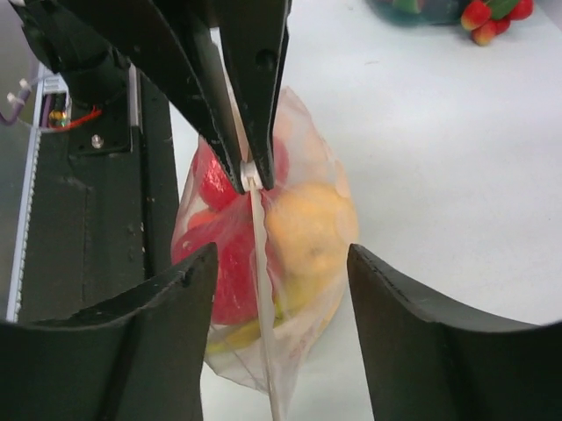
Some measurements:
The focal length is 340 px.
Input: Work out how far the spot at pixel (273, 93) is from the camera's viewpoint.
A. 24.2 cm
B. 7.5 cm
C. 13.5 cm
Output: C. 13.5 cm
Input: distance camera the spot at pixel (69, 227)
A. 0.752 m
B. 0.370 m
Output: B. 0.370 m
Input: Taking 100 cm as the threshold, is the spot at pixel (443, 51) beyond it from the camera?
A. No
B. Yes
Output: A. No
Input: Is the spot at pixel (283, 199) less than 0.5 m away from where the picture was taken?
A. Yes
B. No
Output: A. Yes
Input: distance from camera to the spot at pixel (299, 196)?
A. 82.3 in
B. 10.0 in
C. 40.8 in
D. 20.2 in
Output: B. 10.0 in
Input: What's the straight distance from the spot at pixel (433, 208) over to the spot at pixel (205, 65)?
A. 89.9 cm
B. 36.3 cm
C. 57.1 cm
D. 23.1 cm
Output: B. 36.3 cm
